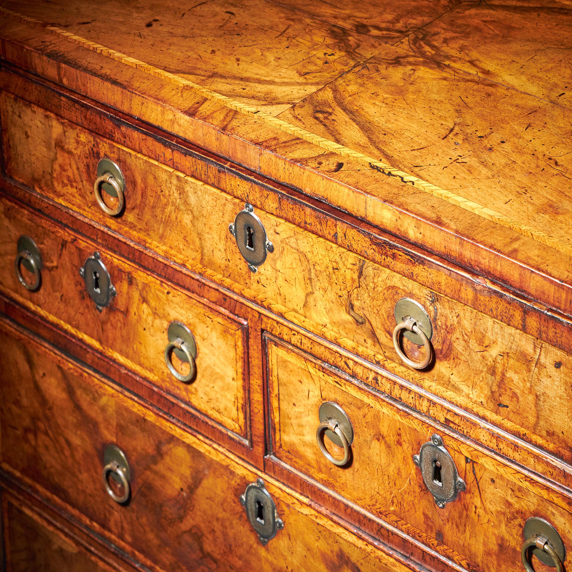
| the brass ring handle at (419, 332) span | 3.6 cm |
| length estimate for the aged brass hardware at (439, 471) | 5.1 cm |
